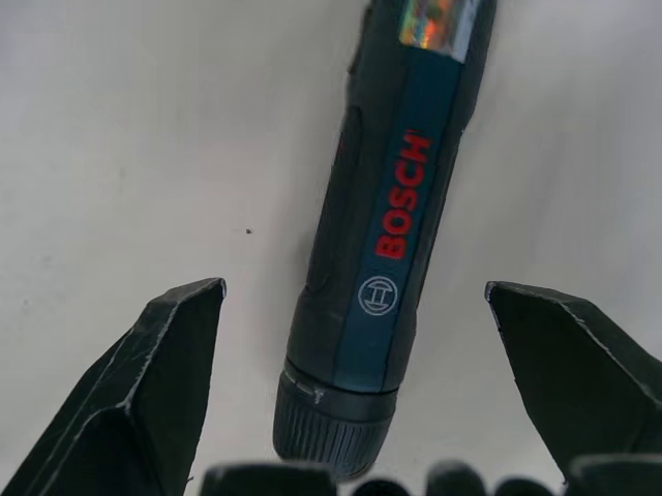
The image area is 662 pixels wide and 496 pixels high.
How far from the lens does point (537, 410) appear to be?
0.083m

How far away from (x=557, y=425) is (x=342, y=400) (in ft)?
0.175

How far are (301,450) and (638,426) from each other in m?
0.083

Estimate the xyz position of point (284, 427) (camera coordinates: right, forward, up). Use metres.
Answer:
(-0.015, 0.117, -0.052)

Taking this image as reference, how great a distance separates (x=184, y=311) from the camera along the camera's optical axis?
76 mm

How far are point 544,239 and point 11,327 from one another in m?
0.188

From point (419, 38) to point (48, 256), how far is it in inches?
5.50

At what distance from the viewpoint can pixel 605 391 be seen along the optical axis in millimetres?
66

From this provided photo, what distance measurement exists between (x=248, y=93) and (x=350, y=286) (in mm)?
73

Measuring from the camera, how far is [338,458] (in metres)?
0.113

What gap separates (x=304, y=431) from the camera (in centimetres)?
11.3

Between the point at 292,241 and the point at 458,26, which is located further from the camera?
the point at 292,241

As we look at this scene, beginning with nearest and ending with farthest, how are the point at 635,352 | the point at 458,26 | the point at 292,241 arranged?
the point at 635,352 < the point at 458,26 < the point at 292,241

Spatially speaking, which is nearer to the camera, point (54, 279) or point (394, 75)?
point (394, 75)

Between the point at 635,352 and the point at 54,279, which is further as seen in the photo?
the point at 54,279

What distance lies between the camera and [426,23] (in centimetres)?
10.4

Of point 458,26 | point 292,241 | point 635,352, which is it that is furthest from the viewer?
point 292,241

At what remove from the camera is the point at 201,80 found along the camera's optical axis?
13.2 centimetres

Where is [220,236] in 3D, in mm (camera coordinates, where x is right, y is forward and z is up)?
(-39, 138, 4)

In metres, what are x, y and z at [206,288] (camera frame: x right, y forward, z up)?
(-0.029, 0.091, -0.009)

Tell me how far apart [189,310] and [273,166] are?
0.070 m

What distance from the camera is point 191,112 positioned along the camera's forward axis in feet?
0.438

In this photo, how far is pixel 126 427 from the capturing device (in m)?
0.058
